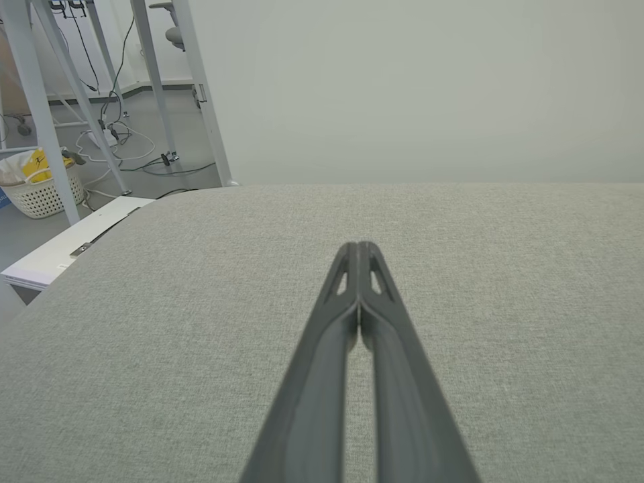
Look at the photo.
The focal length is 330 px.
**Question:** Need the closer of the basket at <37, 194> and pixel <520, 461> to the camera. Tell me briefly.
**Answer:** Pixel <520, 461> is in front.

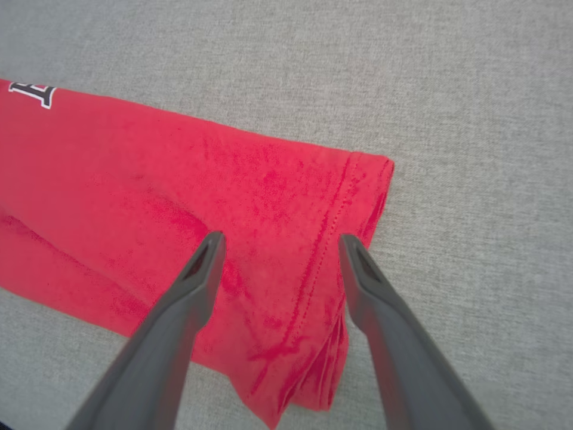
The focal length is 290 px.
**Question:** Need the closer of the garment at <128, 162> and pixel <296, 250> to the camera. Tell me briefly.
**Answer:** Pixel <296, 250> is in front.

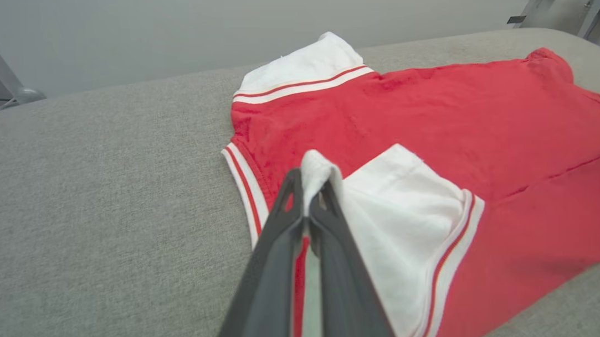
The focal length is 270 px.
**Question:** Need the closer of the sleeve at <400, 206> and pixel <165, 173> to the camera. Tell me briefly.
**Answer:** The sleeve at <400, 206> is in front.

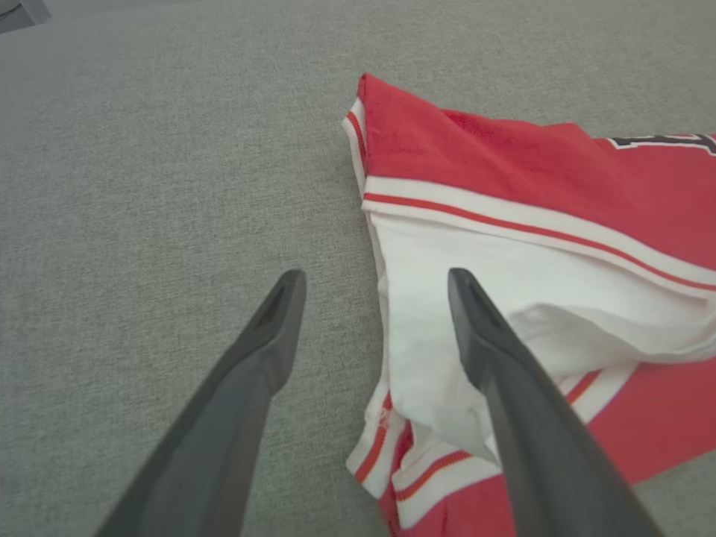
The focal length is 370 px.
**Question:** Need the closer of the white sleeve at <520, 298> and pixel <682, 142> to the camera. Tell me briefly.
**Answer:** The white sleeve at <520, 298> is in front.

